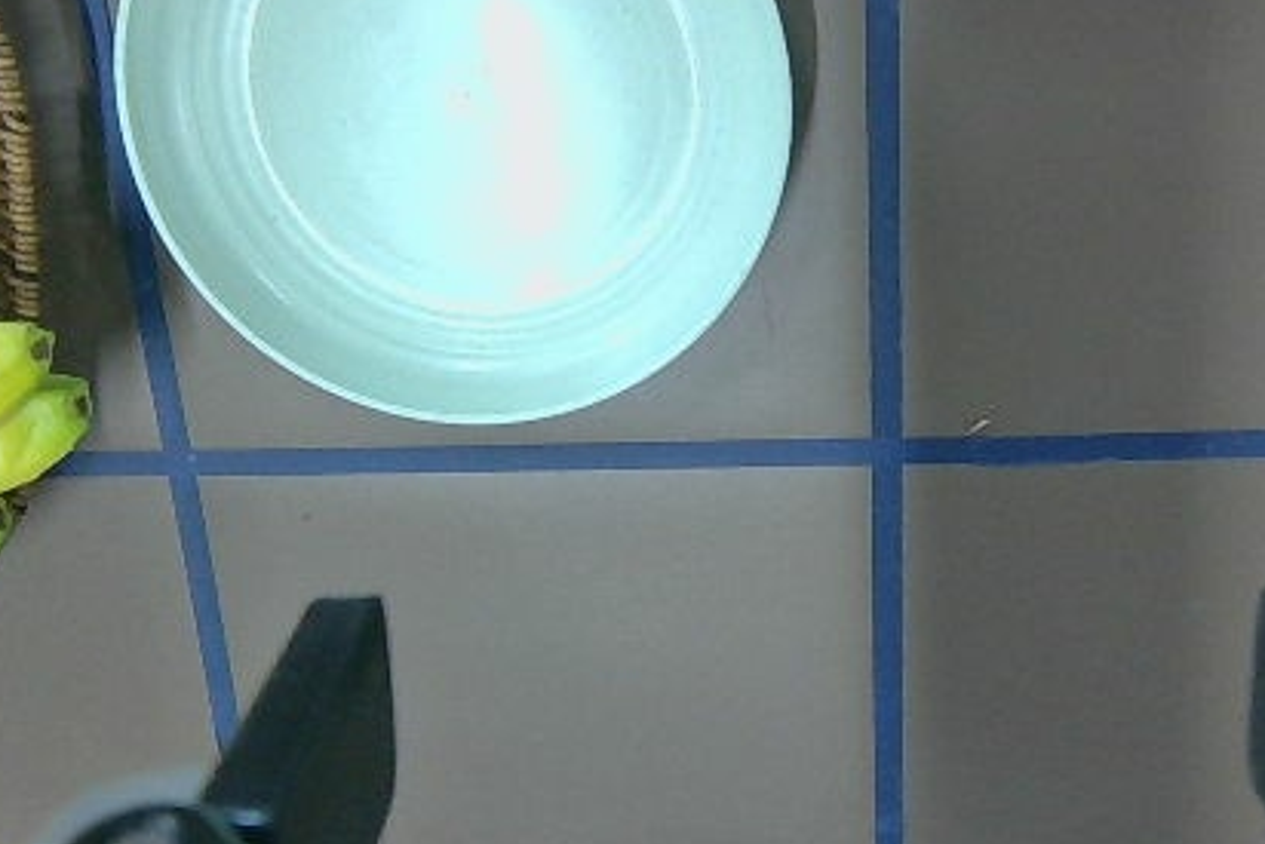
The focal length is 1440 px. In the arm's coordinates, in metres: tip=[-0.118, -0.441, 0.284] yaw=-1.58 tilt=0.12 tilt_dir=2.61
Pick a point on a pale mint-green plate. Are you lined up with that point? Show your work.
Pale mint-green plate: at (455, 87)
Spot straight below the gripper: (831, 112)
Offset right in the picture ≈ -0.112 m
Offset up in the picture ≈ 0.009 m
Picture right, in the arm's axes = (cos(yaw), sin(yaw)) = (cos(-1.58), sin(-1.58)) = (-0.009, -1.000)
Picture up, in the arm's axes = (-sin(yaw), cos(yaw)) = (1.000, -0.009)
Move = offset right × picture right + offset up × picture up = -0.112 × (-0.009, -1.000) + 0.009 × (1.000, -0.009) = (0.010, 0.112) m
Target = tip + move = (-0.118, -0.441) + (0.010, 0.112) = (-0.108, -0.329) m
Length of the move = √(0.010² + 0.112²) = 0.112 m
Lined up (within 0.02 m)? 0.112 ≥ 0.02, so no
